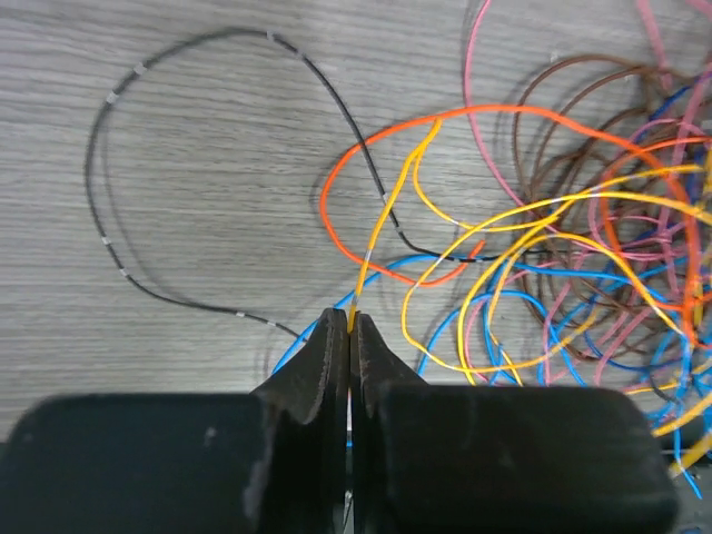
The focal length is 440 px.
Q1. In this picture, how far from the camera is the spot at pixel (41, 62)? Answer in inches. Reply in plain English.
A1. Close to 5 in.

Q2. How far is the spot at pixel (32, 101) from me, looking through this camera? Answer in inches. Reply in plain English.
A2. Approximately 5 in.

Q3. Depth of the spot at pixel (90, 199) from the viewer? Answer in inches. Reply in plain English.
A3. Somewhere near 6 in.

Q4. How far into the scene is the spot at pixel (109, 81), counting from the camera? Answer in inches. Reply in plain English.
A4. Roughly 5 in from the viewpoint.

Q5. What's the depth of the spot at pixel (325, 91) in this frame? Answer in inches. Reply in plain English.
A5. 6 in from the camera.

